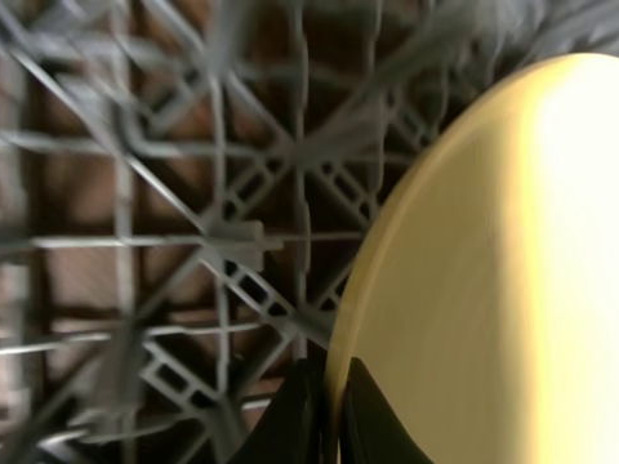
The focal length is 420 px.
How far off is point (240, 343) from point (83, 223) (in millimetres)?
84

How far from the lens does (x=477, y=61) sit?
23.0 cm

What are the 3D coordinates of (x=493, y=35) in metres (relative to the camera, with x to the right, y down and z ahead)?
(0.104, -0.111, 0.233)

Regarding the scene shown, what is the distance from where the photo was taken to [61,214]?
0.563 feet

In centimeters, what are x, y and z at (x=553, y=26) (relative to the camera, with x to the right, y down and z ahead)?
(14.8, -12.5, 24.8)

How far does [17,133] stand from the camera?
0.17 m

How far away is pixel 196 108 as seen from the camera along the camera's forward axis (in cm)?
18.2

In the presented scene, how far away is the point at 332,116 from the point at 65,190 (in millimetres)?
121

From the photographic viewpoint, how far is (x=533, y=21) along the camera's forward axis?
0.798ft

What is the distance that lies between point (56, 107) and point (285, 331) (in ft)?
0.45

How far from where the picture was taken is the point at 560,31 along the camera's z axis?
9.81 inches

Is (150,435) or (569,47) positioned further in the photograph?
(569,47)

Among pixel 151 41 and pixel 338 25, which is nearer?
pixel 151 41

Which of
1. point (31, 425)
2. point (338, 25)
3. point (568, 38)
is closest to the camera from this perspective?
point (31, 425)

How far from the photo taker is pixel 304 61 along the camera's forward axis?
0.20m

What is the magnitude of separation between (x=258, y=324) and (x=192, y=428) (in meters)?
0.05

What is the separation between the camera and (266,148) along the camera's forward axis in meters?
0.19

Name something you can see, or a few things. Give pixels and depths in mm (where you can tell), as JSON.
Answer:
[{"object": "grey dish rack", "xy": [163, 232], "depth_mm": 182}, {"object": "pale yellow plate", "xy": [550, 245]}]
